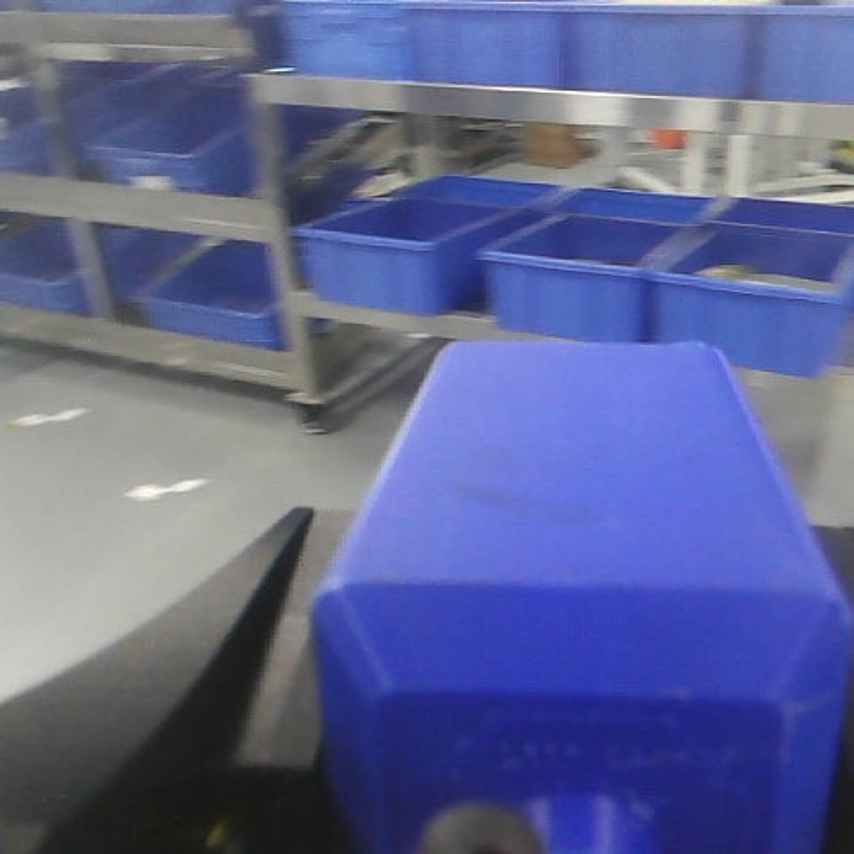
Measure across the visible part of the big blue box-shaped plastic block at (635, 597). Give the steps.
Real size ≈ 4.5 cm
Opposite edges: (315, 597), (845, 597)
Size in the image = 845 - 315 = 530 px
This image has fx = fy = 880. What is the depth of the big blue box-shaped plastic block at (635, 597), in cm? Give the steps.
Distance = focal length × real size / size in the image = 880 × 4.5 / 530 = 7.5 cm
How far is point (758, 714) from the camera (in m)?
0.069
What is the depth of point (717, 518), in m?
0.084
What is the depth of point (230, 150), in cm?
217.8
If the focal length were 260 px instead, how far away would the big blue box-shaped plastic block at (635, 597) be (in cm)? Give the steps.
Distance = focal length × real size / size in the image = 260 × 4.5 / 530 = 2.2 cm
